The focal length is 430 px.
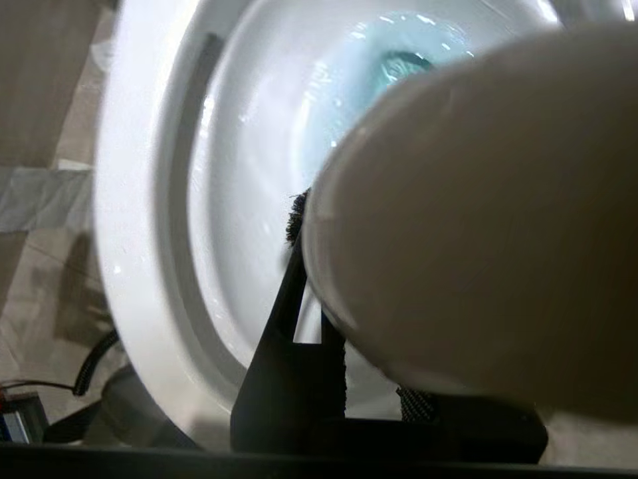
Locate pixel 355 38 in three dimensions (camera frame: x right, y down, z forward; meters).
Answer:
(0.034, -0.182, 0.387)

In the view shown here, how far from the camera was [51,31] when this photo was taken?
2.021 feet

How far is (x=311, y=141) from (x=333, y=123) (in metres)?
0.029

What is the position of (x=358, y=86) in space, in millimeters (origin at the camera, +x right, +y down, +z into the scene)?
(39, -150, 423)

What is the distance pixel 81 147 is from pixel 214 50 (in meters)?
0.558

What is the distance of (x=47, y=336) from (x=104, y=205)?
76.6cm

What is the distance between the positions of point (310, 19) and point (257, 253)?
20.6 centimetres

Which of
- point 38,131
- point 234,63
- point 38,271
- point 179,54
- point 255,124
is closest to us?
point 179,54

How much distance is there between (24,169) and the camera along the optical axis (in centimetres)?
55.2

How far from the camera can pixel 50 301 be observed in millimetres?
882

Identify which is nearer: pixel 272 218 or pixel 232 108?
pixel 232 108

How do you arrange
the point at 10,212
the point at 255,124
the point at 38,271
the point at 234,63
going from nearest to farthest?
the point at 234,63 < the point at 255,124 < the point at 10,212 < the point at 38,271

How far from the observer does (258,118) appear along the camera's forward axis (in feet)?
1.255

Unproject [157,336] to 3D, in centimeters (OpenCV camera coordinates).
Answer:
(-11.7, 7.0, 31.2)

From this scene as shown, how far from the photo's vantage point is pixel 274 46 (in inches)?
13.88

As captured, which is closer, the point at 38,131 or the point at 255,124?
the point at 255,124

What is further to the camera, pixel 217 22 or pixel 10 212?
pixel 10 212

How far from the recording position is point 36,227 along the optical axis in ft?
2.112

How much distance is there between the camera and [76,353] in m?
0.896

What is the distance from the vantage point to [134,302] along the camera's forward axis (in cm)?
30.9

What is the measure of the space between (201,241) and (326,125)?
0.168 metres

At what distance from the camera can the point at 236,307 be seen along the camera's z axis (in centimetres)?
38.4

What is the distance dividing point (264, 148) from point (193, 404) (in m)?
0.225
